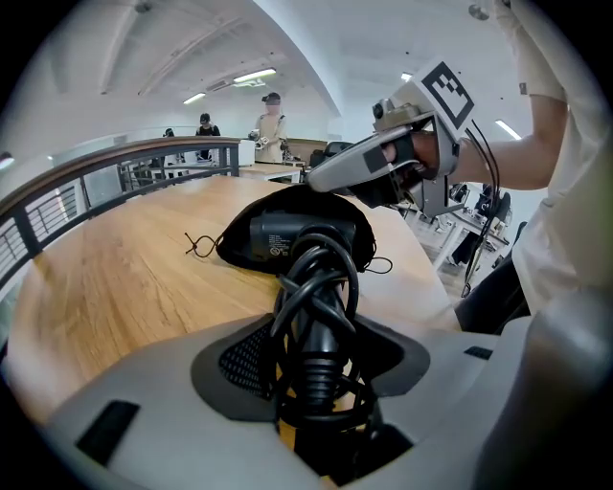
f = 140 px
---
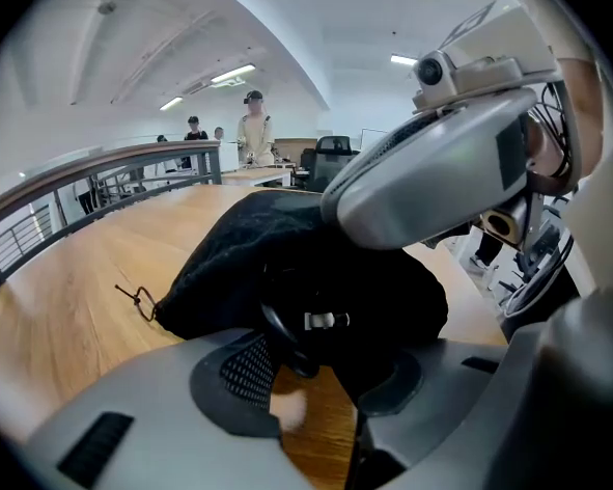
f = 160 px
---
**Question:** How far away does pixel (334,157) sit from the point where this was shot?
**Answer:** 1.329 m

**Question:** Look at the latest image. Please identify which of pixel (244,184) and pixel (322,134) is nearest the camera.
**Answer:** pixel (244,184)

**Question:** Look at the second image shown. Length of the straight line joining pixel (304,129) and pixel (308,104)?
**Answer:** 0.670 m

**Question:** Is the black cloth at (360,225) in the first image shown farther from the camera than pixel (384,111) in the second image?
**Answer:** nope

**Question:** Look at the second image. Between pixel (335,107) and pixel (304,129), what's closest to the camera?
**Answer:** pixel (335,107)

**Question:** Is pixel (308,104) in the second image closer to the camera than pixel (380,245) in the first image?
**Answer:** nope

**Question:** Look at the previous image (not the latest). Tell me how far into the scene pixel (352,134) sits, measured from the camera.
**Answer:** 3.155 m

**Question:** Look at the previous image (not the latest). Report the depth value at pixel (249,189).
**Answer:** 0.501 m

